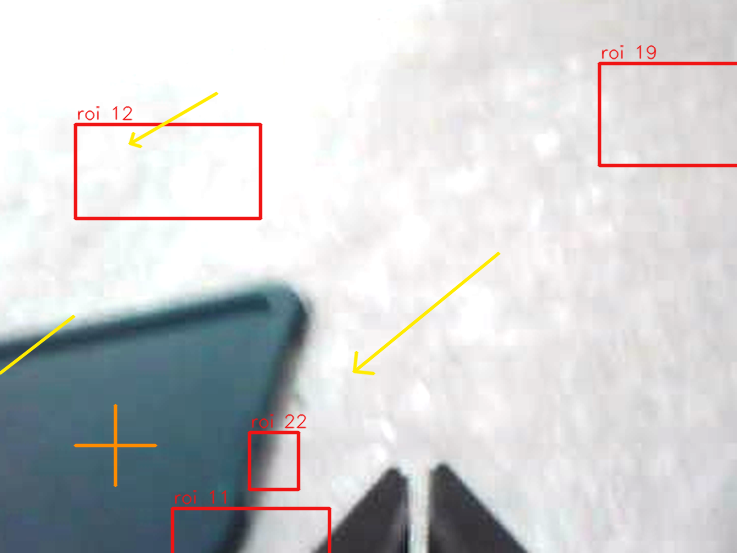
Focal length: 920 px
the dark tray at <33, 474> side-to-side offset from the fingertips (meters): 0.15 left
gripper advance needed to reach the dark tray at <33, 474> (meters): 0.20
